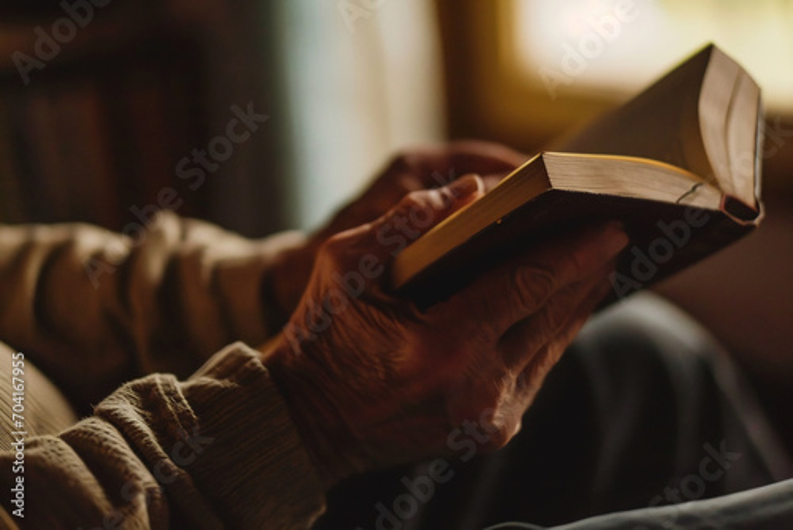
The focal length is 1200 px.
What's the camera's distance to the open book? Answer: 20.9 inches.
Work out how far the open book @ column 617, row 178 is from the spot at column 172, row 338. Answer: 13.3 inches.
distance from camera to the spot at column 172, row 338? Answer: 29.6 inches.
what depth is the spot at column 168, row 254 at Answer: 30.8 inches.
